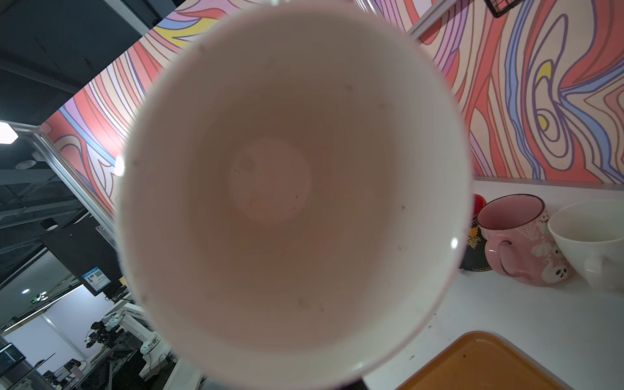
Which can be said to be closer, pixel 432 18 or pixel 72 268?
pixel 432 18

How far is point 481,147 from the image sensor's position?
2.149 feet

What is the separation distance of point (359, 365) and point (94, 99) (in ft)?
3.01

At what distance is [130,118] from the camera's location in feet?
2.18

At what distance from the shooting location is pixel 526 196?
358mm

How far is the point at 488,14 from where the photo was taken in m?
0.46

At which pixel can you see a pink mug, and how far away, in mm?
(516, 236), 332 mm

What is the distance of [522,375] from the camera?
290mm

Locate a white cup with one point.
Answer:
[594,236]

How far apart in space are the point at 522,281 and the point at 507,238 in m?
0.10

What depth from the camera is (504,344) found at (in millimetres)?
318

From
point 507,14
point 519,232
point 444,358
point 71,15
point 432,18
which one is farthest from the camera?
point 71,15

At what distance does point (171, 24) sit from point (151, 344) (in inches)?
51.38

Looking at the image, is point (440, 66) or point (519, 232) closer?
point (519, 232)

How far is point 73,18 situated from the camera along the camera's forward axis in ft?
6.62

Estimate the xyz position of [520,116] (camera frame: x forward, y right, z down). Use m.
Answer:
(0.514, 0.518, -0.172)

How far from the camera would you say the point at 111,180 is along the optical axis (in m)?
0.68

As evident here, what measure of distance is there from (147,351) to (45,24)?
108.37 inches

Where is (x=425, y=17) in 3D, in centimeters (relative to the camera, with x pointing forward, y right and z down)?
(53.4, 30.6, -40.4)
